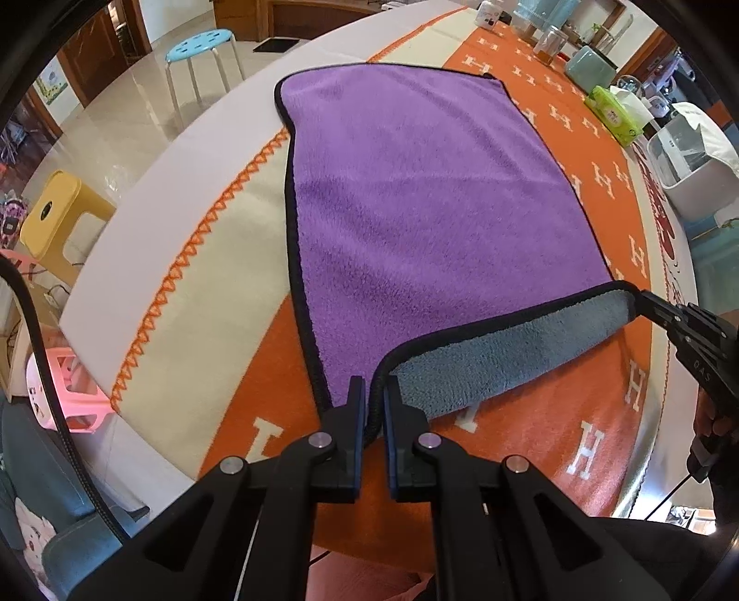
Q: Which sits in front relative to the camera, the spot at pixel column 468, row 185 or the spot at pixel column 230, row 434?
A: spot at pixel column 230, row 434
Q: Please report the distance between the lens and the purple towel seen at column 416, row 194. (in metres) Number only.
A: 0.185
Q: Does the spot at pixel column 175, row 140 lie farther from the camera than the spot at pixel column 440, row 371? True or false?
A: True.
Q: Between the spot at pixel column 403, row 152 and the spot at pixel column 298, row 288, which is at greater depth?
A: spot at pixel column 403, row 152
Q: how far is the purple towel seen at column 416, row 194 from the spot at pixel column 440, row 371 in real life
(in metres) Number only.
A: 0.120
